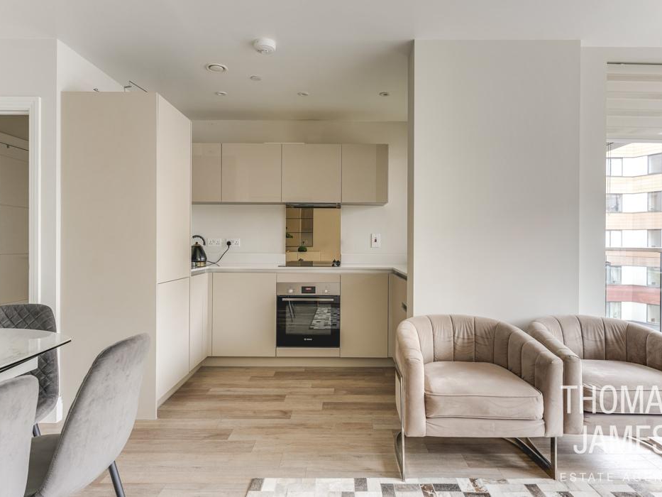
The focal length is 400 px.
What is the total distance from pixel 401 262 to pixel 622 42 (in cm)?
262

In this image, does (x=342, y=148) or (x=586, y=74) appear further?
(x=342, y=148)

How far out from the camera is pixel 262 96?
12.3 ft

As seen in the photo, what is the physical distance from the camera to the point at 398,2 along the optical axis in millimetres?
2273

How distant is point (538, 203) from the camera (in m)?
2.67

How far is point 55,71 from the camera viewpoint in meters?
2.70

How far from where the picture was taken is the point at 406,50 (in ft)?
9.28

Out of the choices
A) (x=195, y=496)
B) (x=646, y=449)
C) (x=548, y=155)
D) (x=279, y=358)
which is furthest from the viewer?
(x=279, y=358)

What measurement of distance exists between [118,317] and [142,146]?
1.14 meters

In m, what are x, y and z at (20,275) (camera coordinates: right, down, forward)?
(-3.01, 0.26, 4.00)

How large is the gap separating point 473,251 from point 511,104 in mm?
1014

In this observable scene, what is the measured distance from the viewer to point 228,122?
4506 mm

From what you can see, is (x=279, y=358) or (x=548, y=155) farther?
(x=279, y=358)

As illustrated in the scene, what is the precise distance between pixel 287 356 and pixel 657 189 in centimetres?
340

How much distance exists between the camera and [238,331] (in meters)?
3.83

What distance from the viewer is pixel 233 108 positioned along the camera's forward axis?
4115mm

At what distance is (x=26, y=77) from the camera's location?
2701 millimetres

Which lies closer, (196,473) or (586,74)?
(196,473)

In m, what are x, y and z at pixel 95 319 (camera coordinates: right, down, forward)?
(-1.56, 0.47, 2.72)

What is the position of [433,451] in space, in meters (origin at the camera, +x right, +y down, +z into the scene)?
(0.58, 1.14, 2.25)

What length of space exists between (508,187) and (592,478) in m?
1.70

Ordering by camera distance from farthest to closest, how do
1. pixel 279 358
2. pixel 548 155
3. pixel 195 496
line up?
1. pixel 279 358
2. pixel 548 155
3. pixel 195 496

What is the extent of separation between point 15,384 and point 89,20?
2391 mm
